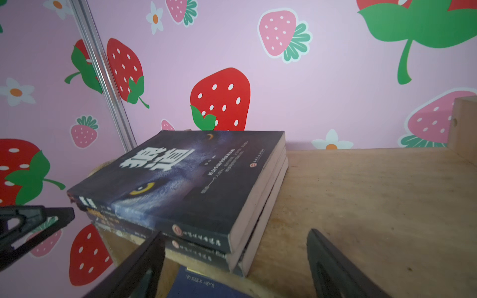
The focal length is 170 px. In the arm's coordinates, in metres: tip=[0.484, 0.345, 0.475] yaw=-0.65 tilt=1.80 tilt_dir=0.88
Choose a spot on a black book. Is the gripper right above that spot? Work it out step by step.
Black book: pixel (184, 186)
Where the gripper would land: (236, 241)
Error right in the picture ≈ -0.038 m
Error up in the picture ≈ 0.040 m
Picture right, in the arm's axes = (cos(yaw), sin(yaw)) = (cos(-0.65), sin(-0.65)) = (0.796, -0.605)
Picture up, in the arm's axes = (-sin(yaw), cos(yaw)) = (0.605, 0.796)
Move = error right · picture right + error up · picture up = -0.038 · (0.796, -0.605) + 0.040 · (0.605, 0.796) = (-0.006, 0.055) m
New position = tip + move = (0.484, 0.345) + (-0.006, 0.055) = (0.478, 0.400) m
Length of the move = √((-0.006)² + 0.055²) = 0.055 m
Lined up (within 0.02 m)? 0.055 ≥ 0.02, so no
